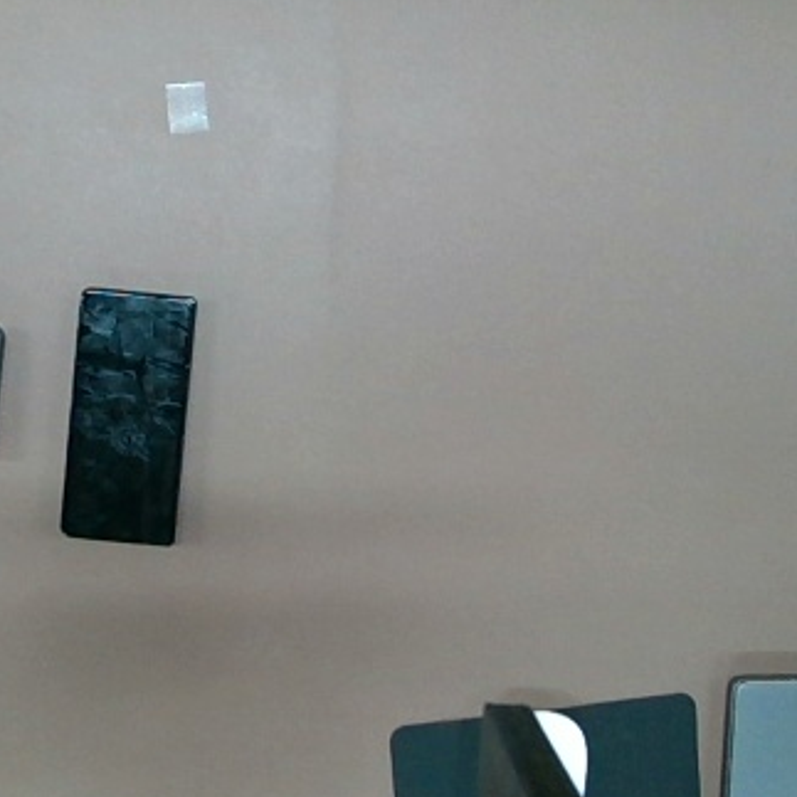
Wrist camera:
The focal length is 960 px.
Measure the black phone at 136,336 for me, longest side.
15.6 cm.
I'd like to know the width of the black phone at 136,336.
6.9 cm.
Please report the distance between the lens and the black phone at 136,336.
59.2 cm.
